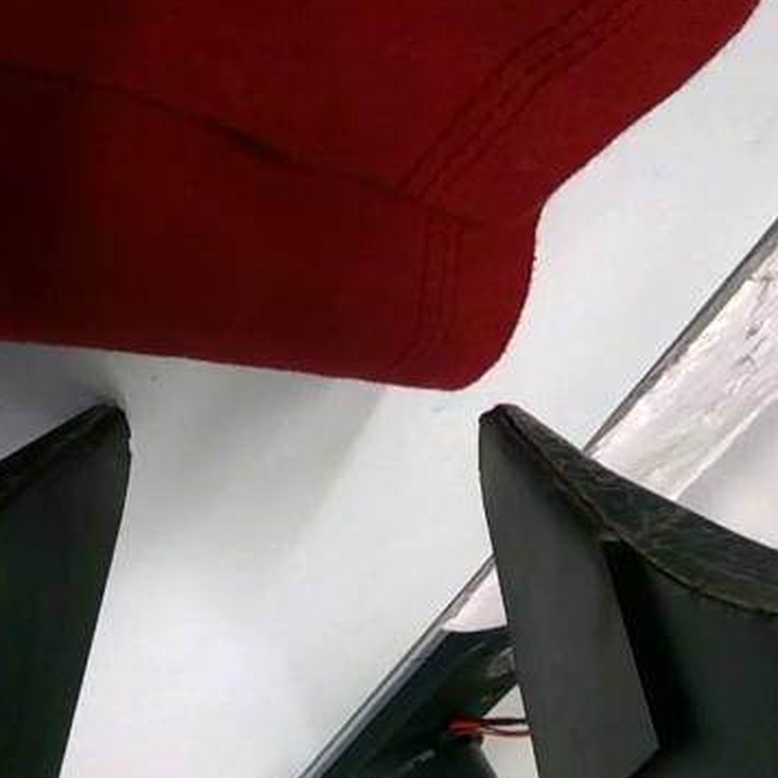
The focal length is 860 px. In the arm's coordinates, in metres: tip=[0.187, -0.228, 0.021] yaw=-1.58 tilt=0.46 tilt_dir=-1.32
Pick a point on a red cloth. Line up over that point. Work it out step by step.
Red cloth: at (204, 68)
Where the gripper would land: (266, 359)
Error right in the picture: about -0.010 m
Error up in the picture: about 0.068 m
Picture right, in the arm's axes = (cos(yaw), sin(yaw)) = (cos(-1.58), sin(-1.58)) = (-0.009, -1.000)
Picture up, in the arm's axes = (-sin(yaw), cos(yaw)) = (1.000, -0.009)
Move = error right * picture right + error up * picture up = -0.010 * (-0.009, -1.000) + 0.068 * (1.000, -0.009) = (0.068, 0.009) m
Goal = tip + move = (0.187, -0.228) + (0.068, 0.009) = (0.255, -0.219) m
Distance to move = sqrt(0.068^2 + 0.009^2) = 0.069 m
Already lined up (within 0.02 m)? 0.069 >= 0.02, so no
